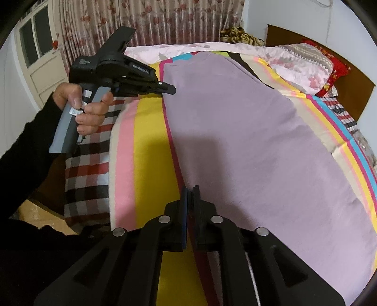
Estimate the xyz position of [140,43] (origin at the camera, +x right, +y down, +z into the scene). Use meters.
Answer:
(-0.604, -1.383, 1.333)

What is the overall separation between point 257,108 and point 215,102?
0.212 feet

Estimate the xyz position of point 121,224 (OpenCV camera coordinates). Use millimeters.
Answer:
(-63, 64, 115)

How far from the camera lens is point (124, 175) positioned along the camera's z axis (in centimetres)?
14.7

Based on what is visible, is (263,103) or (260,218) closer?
(260,218)

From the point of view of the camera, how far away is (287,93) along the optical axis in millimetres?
275

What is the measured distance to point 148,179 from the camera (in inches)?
5.69

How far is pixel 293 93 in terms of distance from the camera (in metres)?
0.279

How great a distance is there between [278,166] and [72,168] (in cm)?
51.7

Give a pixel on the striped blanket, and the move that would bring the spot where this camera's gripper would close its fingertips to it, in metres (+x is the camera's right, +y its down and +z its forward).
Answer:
[146, 150], offset (-0.051, -0.042, 0.038)

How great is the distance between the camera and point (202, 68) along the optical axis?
271mm

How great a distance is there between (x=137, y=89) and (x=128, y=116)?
0.045 m

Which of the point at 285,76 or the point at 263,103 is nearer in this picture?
the point at 263,103

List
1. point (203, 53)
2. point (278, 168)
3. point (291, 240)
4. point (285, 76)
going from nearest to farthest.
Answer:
point (291, 240)
point (278, 168)
point (203, 53)
point (285, 76)

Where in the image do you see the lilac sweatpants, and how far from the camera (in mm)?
(259, 150), 154 mm

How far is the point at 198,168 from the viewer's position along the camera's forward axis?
0.480ft

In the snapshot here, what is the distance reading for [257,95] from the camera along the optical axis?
0.203m

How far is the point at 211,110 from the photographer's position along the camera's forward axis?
0.200m

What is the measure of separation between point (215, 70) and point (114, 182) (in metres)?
0.269
